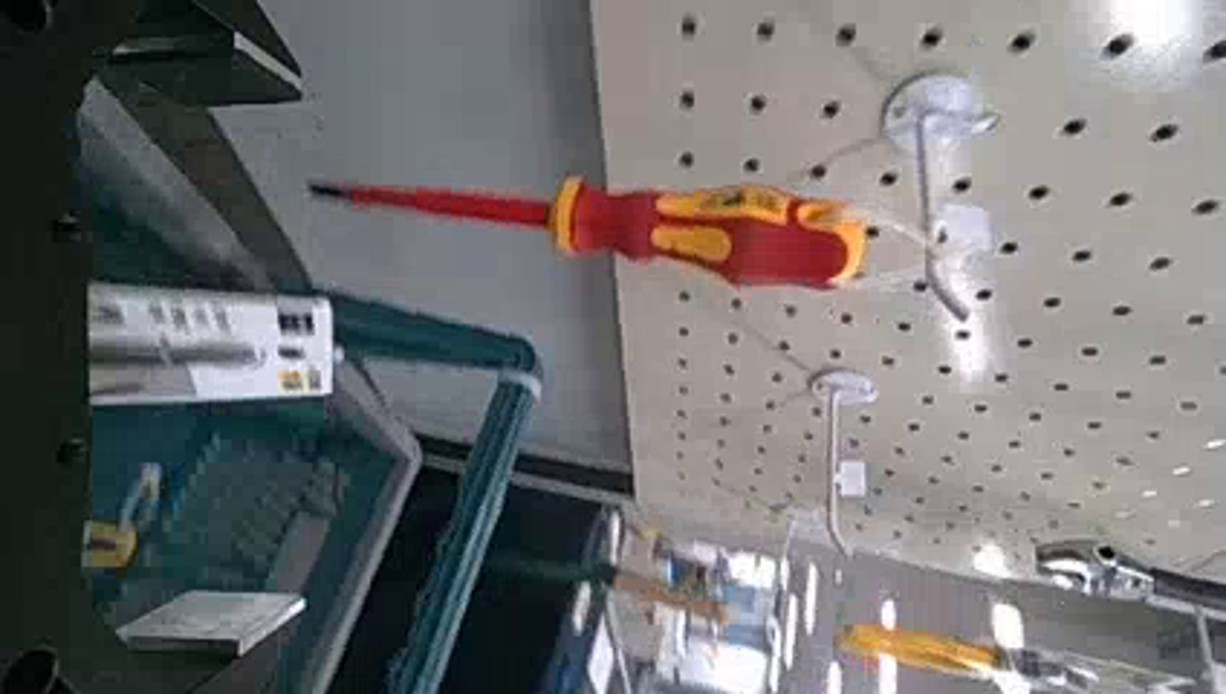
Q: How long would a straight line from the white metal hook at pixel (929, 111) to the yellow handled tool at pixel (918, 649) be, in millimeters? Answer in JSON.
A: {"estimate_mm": 363}
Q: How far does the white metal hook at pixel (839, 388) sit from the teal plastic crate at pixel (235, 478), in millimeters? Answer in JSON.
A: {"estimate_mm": 371}
